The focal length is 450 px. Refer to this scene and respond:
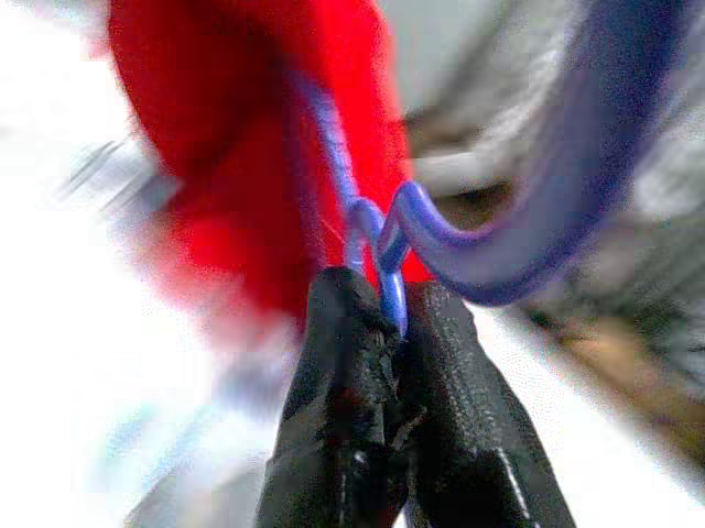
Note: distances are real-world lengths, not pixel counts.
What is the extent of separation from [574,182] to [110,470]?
0.202 m

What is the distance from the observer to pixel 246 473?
220mm

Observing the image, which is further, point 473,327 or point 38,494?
point 38,494

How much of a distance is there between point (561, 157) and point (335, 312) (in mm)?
41

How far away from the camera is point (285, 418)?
0.065 metres

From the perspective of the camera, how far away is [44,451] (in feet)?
0.569

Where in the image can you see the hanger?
[381, 249]

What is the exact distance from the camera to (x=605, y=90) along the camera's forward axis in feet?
0.199

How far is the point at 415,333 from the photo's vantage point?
0.073 metres

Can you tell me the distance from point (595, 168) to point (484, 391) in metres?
0.035

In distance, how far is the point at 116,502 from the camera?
0.181 m

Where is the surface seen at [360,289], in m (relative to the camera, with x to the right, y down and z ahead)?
(0.001, 0.005, 0.078)

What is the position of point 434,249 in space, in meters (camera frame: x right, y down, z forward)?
(0.011, -0.001, 0.062)

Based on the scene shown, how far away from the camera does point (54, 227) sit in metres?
0.225

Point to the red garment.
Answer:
[237, 142]

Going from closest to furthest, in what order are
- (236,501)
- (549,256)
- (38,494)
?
(549,256) → (38,494) → (236,501)

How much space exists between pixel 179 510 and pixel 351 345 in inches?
7.39

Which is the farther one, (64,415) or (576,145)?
(64,415)

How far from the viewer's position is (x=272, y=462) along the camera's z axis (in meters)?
0.063
